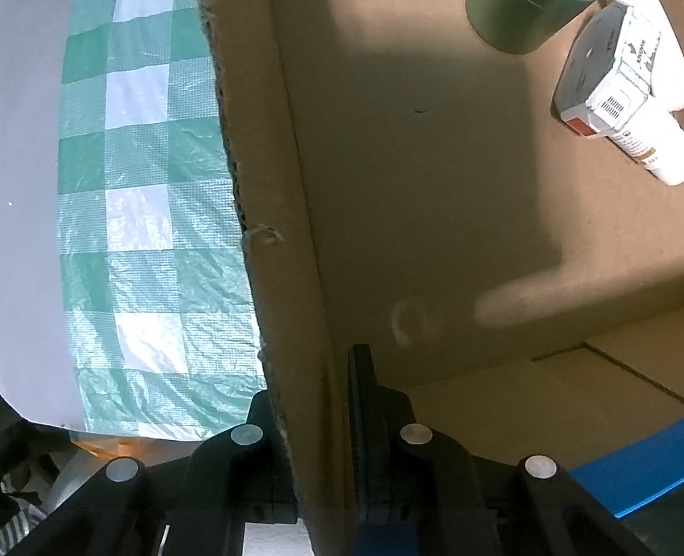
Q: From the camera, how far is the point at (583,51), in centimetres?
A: That's 14.5 cm.
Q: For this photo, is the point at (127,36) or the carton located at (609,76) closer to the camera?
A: The carton located at (609,76) is the nearer one.
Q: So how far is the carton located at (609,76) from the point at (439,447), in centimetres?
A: 14.4 cm or so.
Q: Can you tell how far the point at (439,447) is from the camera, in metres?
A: 0.076 m or so.
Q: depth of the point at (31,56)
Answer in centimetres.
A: 15.5 cm from the camera.
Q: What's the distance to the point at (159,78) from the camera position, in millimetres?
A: That's 162 mm.
